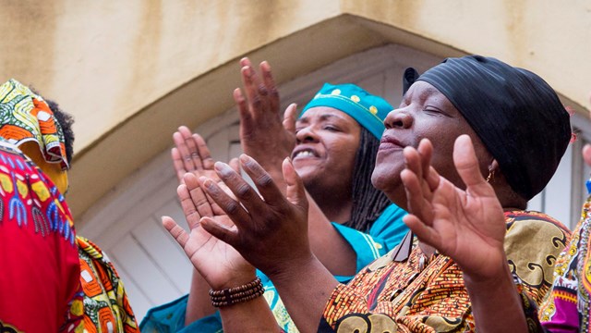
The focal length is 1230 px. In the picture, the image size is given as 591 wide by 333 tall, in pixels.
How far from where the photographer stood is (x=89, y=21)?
19.7 ft

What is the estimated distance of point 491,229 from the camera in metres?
2.59

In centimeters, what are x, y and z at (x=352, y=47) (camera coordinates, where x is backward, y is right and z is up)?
(-596, 27, 57)

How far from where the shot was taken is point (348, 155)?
491 cm

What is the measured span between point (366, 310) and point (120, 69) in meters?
3.29

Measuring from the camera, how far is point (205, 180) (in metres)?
3.05

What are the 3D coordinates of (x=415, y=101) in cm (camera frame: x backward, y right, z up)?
(-350, 34, 18)

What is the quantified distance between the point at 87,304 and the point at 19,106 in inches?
25.1

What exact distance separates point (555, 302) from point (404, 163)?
74cm

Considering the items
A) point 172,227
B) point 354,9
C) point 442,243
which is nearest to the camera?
point 442,243

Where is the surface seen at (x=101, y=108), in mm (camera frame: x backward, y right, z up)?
(-5922, -934, 277)

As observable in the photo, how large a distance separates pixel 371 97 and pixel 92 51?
160 centimetres

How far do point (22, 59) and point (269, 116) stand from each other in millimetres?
2264

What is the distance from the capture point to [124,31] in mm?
5973

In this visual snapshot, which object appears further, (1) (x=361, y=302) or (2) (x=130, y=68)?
(2) (x=130, y=68)

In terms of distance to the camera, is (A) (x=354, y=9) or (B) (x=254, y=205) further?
(A) (x=354, y=9)

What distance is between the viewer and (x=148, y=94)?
5.88 m

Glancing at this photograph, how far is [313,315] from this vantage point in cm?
292

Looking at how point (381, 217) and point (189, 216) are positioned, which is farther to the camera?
point (381, 217)

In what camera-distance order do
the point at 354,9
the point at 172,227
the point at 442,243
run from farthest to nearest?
the point at 354,9 > the point at 172,227 > the point at 442,243

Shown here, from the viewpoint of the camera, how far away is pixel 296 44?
5836 millimetres

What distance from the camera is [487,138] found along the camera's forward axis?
3.35 meters

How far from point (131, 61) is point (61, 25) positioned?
0.40 m
